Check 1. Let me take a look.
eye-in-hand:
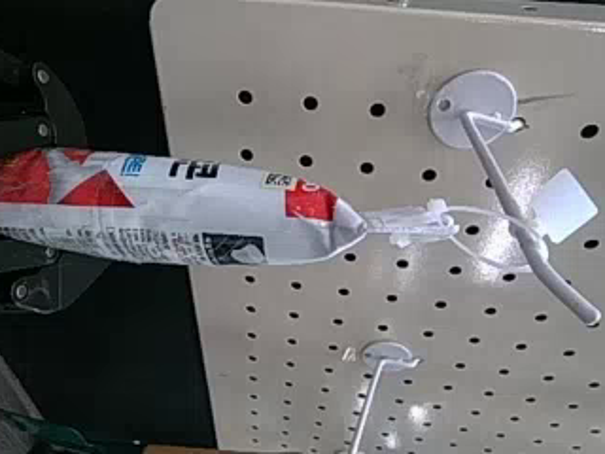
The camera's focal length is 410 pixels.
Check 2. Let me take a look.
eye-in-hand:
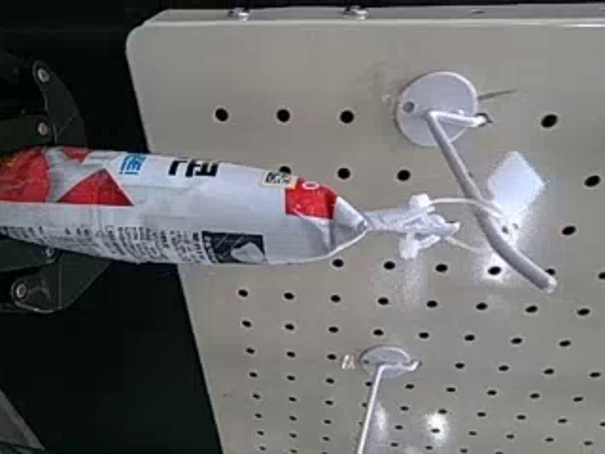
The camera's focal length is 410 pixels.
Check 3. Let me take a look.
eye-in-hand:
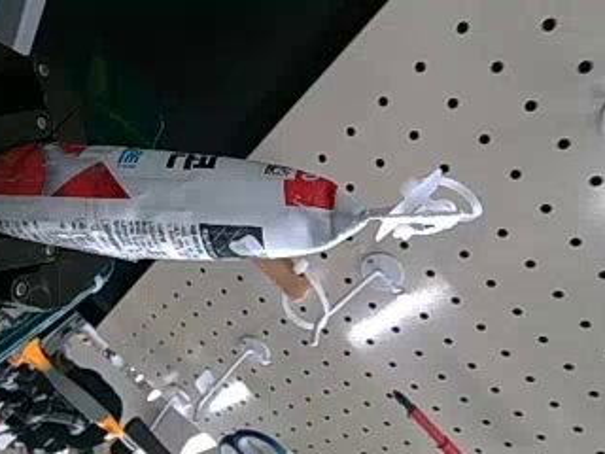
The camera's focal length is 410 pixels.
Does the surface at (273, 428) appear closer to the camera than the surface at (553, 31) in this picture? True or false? False.
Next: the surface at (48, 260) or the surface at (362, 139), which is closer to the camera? surface at (48, 260)
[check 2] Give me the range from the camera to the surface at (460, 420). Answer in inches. 12.7
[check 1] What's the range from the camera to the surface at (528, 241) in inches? 4.4
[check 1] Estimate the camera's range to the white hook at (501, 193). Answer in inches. 5.0
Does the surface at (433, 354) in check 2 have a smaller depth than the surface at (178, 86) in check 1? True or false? False.
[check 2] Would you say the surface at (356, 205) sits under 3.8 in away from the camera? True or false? False.
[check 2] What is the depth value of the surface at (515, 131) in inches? 7.3
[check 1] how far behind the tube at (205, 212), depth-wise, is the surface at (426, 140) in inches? 3.6
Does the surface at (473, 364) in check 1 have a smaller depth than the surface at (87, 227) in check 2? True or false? False.
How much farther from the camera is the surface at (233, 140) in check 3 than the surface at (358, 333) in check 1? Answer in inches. 2.4
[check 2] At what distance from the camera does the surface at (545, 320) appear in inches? 10.0
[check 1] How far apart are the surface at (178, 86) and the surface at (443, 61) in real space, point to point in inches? 4.4
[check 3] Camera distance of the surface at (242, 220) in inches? 3.6
